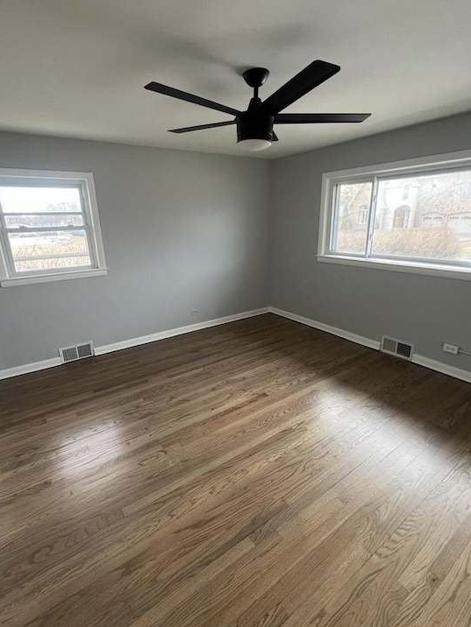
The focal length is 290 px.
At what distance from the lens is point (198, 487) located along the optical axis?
5.83ft

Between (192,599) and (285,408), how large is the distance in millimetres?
1450

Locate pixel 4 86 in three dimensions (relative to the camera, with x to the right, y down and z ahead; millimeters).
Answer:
(-1435, -1414, 1706)

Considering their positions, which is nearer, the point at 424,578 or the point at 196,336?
the point at 424,578

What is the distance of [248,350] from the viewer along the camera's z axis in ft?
11.8

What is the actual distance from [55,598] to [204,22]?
2619mm

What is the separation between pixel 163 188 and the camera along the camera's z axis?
3511 mm

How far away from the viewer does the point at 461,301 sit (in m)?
2.82

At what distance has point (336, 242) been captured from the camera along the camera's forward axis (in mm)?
3931

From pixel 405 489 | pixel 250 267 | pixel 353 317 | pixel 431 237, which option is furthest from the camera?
pixel 250 267

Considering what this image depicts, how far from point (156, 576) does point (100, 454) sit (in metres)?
0.92

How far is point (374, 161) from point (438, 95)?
105 centimetres

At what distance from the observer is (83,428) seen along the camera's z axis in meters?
2.27

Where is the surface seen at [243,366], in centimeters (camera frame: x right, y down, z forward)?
(8, 58, 321)

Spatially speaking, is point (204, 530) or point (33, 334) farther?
point (33, 334)

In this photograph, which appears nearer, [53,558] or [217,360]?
[53,558]

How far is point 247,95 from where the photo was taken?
2.07 m

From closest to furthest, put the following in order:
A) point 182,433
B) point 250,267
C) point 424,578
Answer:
point 424,578 → point 182,433 → point 250,267

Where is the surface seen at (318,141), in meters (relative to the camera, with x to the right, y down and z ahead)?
(0.95, -1.99, 3.36)

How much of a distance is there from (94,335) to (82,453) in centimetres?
171

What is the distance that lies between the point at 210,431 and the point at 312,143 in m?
3.35

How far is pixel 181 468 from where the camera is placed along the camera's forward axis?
1903 millimetres

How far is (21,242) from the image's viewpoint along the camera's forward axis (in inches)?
113
